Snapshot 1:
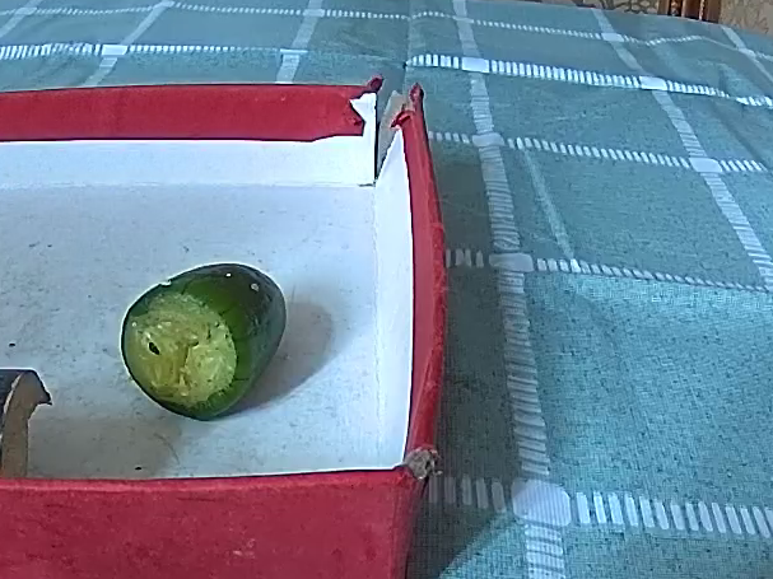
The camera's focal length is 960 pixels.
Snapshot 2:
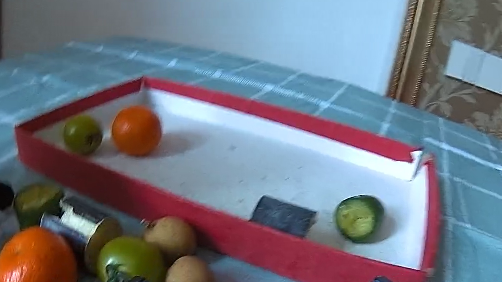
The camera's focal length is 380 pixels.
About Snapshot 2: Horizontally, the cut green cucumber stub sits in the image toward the right.
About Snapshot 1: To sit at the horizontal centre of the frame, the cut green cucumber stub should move right.
